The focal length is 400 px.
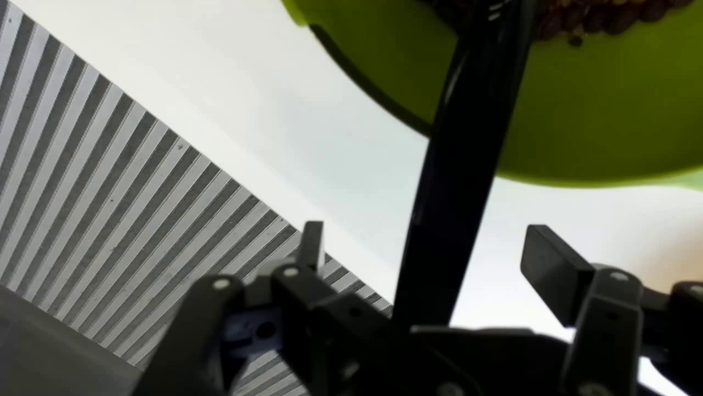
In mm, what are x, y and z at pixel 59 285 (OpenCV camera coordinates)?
(-1208, 362, 1662)

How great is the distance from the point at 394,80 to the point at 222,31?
0.113m

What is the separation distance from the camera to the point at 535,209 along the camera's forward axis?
0.758ft

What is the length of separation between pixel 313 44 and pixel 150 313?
5.795 ft

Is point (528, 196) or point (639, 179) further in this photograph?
point (528, 196)

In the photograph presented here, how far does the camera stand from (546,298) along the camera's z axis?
142 millimetres

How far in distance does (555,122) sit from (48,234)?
1.812m

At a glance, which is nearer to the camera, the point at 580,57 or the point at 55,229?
the point at 580,57

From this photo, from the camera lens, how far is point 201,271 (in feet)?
4.841

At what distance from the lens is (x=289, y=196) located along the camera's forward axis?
10.09 inches

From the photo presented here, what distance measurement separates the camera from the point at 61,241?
1504mm

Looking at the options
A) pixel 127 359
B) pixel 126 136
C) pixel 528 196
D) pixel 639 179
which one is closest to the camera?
pixel 639 179

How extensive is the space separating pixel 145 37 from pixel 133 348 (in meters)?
2.007

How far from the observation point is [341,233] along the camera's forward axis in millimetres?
266

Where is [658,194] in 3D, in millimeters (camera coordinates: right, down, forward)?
(162, -2, 214)

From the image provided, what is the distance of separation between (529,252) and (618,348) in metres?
0.078

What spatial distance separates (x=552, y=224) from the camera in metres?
0.234

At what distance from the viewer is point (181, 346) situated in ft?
0.286

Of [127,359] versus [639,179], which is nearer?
[639,179]

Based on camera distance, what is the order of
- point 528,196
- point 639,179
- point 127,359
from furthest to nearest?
point 127,359
point 528,196
point 639,179

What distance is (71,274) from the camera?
1606mm

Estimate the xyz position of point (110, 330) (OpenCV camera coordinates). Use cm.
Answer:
(-106.8, 58.5, 178.4)

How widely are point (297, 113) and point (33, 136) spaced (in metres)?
1.403
